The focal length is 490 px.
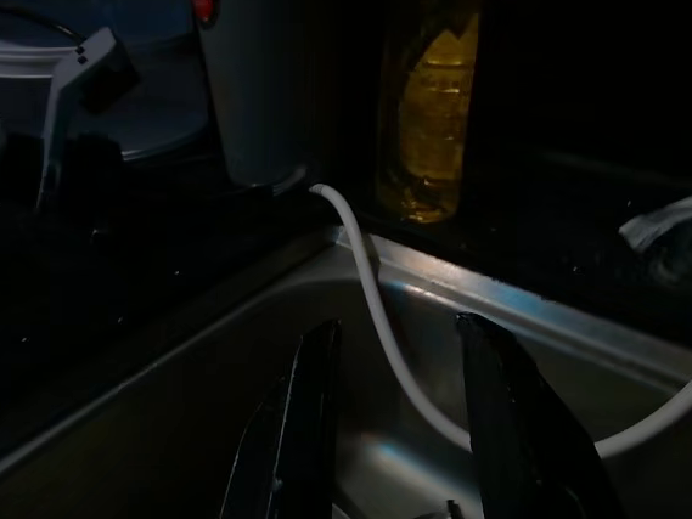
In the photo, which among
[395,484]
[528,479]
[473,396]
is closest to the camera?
[528,479]

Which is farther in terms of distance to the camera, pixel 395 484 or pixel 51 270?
pixel 395 484

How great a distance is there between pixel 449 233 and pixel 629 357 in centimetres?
15.5

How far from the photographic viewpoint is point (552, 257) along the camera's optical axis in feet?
1.175

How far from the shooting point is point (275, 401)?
0.260ft

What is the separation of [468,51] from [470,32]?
1.2 centimetres

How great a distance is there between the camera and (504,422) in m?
0.078

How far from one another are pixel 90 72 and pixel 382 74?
0.210 meters

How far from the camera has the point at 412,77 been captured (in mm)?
384

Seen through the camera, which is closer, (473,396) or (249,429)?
(249,429)

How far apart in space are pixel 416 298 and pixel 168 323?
0.595 ft

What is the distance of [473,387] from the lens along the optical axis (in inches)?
3.80

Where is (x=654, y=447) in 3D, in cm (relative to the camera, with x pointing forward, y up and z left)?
(30.7, -12.1, -19.9)

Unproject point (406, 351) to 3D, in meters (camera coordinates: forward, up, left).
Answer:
(0.398, -0.075, -0.050)

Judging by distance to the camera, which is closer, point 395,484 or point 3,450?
point 3,450

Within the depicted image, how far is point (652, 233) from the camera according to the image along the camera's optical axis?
0.922 ft

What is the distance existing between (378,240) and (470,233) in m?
0.075

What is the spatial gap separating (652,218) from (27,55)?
0.517 m

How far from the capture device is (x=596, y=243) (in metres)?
0.367

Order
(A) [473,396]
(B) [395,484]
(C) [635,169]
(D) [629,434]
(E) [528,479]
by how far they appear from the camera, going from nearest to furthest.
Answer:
1. (E) [528,479]
2. (A) [473,396]
3. (D) [629,434]
4. (C) [635,169]
5. (B) [395,484]

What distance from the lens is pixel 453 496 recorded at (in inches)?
16.73

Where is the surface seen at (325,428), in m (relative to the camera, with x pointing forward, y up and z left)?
(0.075, -0.026, 0.003)

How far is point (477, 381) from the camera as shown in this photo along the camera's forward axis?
0.310 feet
